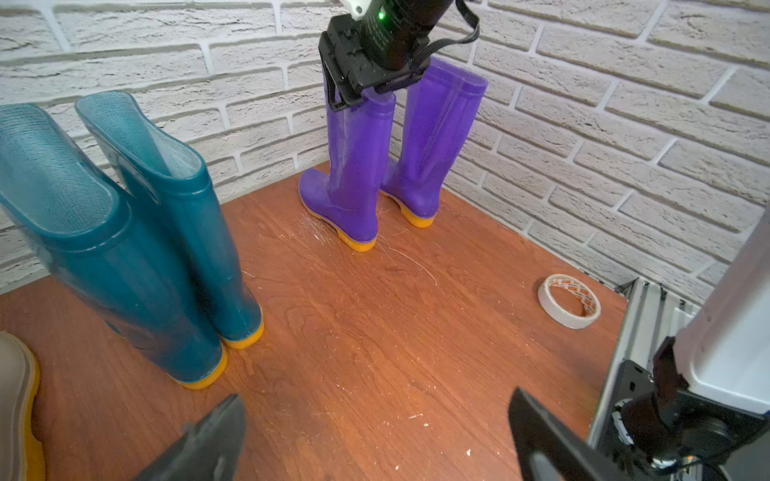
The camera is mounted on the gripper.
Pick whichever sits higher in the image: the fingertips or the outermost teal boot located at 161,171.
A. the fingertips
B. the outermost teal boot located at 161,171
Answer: B.
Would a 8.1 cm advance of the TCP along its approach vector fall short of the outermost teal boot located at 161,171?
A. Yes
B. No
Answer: A.
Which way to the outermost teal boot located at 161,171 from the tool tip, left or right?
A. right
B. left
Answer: B.
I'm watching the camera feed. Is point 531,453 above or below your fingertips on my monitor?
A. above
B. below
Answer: B.
